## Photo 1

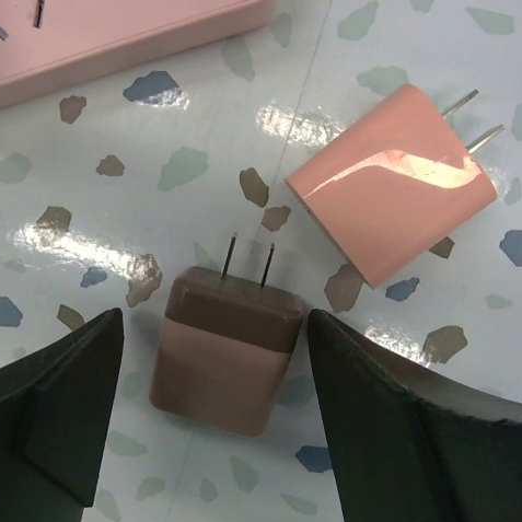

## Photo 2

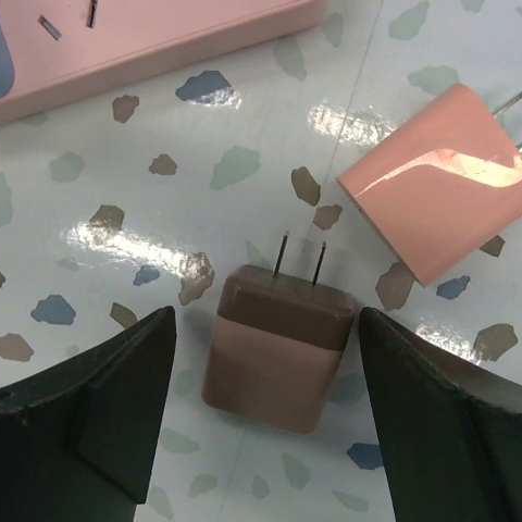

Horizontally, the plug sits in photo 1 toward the right.
